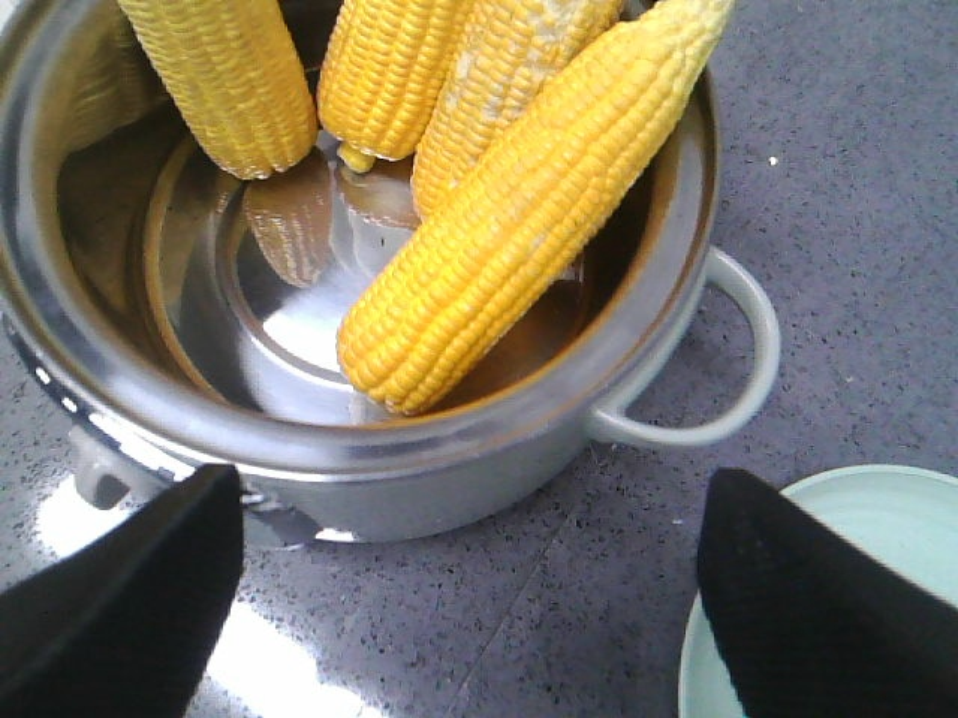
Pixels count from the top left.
Wedging a spacer between the corn and the cob, should it be placed just right or left of the cob in the image?
Answer: left
To close the gap between the corn and the cob by moving only the corn, which way should the arm slide it in the image, left or right?
Answer: right
If this photo were printed and then turned round through a half circle, which side would the white plate @ column 895, row 512 be on, right or left?
Answer: left
